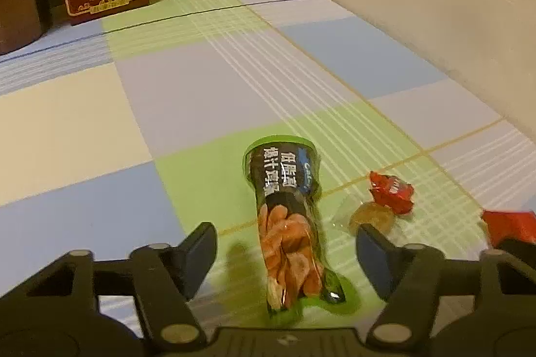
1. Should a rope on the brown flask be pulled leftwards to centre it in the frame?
no
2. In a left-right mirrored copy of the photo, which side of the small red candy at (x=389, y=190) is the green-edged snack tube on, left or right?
right
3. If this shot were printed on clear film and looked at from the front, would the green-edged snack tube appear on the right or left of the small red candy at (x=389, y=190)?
left
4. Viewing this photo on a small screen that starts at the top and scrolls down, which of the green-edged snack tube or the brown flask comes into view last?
the green-edged snack tube
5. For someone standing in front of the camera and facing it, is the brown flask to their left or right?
right
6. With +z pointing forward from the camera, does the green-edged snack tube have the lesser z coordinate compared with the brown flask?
yes
